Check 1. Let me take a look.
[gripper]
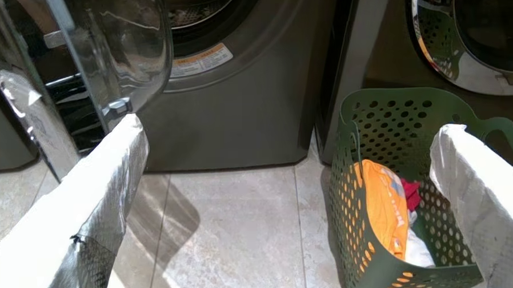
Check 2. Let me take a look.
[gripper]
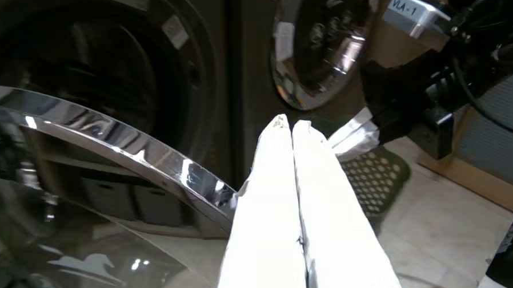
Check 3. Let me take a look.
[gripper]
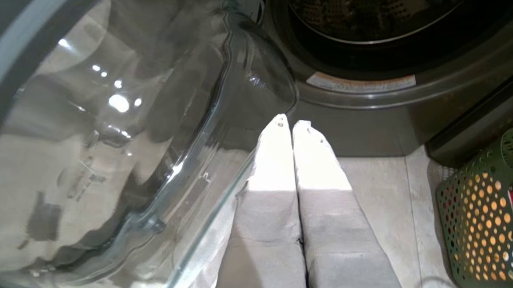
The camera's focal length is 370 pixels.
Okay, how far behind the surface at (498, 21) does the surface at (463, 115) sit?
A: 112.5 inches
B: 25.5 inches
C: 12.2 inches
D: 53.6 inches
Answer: C
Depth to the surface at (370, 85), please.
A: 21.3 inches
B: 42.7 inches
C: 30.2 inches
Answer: C
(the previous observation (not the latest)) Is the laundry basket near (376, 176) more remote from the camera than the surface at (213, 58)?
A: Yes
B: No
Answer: A
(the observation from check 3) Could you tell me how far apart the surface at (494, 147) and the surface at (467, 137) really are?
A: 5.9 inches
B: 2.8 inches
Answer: A
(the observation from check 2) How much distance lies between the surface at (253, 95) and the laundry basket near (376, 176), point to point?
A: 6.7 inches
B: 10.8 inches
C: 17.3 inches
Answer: C
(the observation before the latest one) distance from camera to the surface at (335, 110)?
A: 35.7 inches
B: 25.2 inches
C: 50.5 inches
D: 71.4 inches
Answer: C
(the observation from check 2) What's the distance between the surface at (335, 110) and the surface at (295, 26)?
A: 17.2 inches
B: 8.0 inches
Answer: A
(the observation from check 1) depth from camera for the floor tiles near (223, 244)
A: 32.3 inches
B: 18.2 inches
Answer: A
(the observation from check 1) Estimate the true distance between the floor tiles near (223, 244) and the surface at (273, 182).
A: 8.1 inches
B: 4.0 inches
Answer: A
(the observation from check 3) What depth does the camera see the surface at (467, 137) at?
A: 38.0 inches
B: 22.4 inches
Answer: A
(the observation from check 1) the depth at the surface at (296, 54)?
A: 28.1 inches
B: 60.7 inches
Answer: A
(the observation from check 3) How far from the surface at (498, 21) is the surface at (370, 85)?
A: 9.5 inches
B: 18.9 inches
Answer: A
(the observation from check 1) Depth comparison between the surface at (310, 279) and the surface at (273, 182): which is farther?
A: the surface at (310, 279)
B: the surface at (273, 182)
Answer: B
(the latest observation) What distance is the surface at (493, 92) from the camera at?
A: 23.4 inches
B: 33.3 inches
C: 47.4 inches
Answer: B
